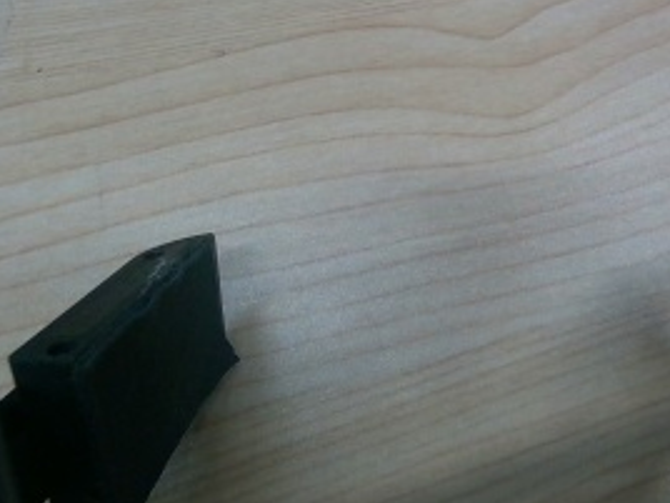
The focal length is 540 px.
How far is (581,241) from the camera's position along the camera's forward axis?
0.104m

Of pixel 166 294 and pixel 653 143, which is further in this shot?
pixel 653 143

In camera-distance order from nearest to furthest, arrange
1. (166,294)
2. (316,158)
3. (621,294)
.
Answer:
(166,294) → (621,294) → (316,158)

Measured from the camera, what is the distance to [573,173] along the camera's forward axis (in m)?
0.111

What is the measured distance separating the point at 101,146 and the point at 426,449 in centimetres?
9.5

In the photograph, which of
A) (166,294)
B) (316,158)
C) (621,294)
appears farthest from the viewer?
(316,158)

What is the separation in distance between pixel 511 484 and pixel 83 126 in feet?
0.384

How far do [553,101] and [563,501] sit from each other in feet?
0.277

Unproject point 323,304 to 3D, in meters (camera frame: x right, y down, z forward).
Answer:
(-0.002, 0.010, 0.105)

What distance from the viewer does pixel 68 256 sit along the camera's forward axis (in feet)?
0.381

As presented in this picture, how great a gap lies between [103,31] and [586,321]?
0.437 ft

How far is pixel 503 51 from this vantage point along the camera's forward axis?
0.419 ft

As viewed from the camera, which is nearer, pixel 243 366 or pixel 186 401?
pixel 186 401

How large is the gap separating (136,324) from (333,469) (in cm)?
4.3

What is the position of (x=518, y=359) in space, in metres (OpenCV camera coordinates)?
(0.034, 0.020, 0.096)

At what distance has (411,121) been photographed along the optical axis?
4.78 inches

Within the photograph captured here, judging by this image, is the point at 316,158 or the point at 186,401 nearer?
the point at 186,401

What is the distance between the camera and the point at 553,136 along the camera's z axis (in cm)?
11.6

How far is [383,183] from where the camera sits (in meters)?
0.115

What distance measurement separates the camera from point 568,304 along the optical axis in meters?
0.099

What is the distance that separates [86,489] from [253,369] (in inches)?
1.51

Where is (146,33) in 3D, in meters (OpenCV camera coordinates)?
(-0.046, -0.054, 0.142)

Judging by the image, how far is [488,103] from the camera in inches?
4.77
